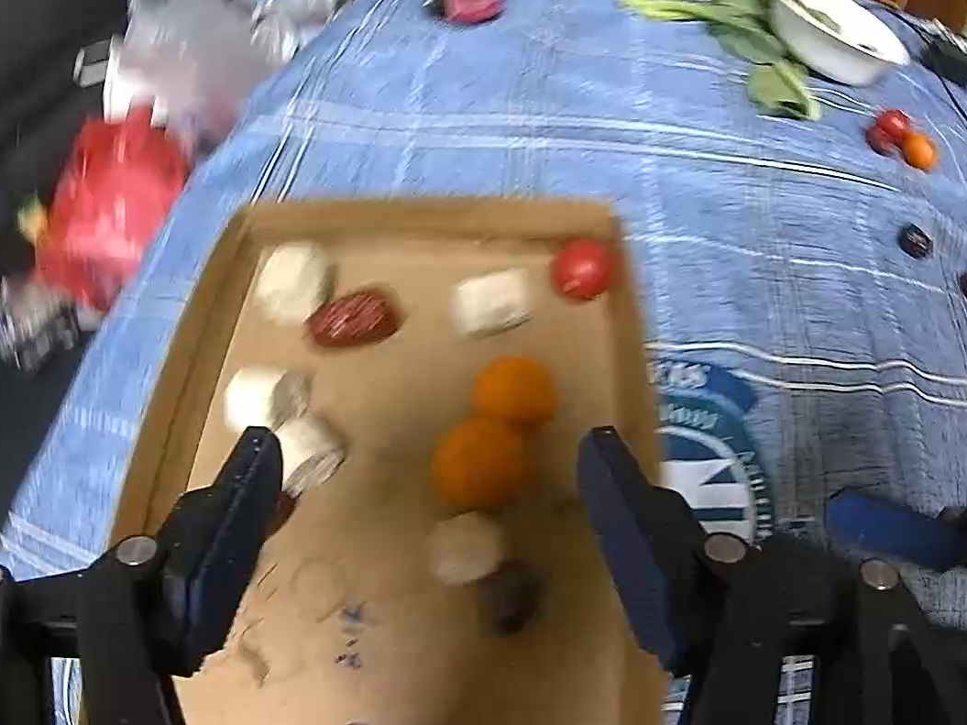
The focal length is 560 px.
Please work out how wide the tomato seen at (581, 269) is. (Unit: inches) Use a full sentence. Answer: To grasp the tomato seen at (581, 269), the gripper must open about 1.2 inches.
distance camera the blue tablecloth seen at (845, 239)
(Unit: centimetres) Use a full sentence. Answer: The estimated depth of the blue tablecloth seen at (845, 239) from the camera is 29.0 centimetres.
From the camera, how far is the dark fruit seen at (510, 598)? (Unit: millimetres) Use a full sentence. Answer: The dark fruit seen at (510, 598) is at a depth of 195 millimetres.
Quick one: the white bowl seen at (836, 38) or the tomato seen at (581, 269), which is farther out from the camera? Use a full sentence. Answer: Comparing the white bowl seen at (836, 38) and the tomato seen at (581, 269), the more distant object is the white bowl.
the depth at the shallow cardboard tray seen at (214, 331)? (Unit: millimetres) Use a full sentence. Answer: Looking through the camera, the shallow cardboard tray seen at (214, 331) is about 271 millimetres away.
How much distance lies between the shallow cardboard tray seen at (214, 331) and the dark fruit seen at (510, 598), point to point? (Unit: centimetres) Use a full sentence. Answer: The shallow cardboard tray seen at (214, 331) and the dark fruit seen at (510, 598) sit about 18.8 centimetres from each other.
